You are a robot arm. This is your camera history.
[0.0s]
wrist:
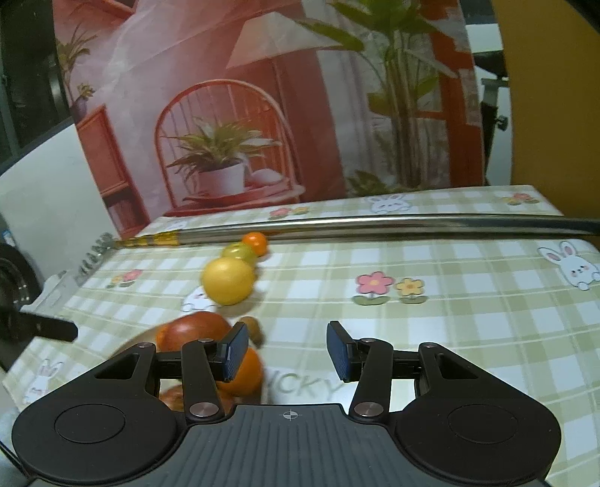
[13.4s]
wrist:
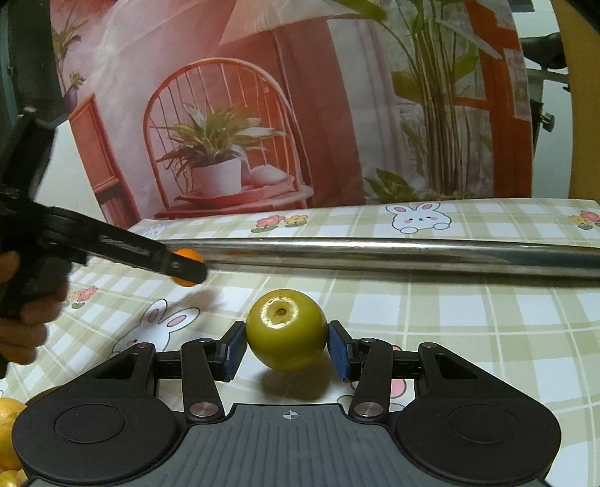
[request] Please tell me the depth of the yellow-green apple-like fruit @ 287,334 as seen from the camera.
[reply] 12.5 centimeters
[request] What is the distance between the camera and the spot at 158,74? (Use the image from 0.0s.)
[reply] 60.1 centimeters
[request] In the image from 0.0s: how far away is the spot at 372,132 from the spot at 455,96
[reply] 24.3 centimeters
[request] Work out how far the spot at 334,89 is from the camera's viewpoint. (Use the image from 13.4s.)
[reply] 46.2 centimeters
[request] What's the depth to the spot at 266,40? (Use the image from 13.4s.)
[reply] 42.8 centimeters
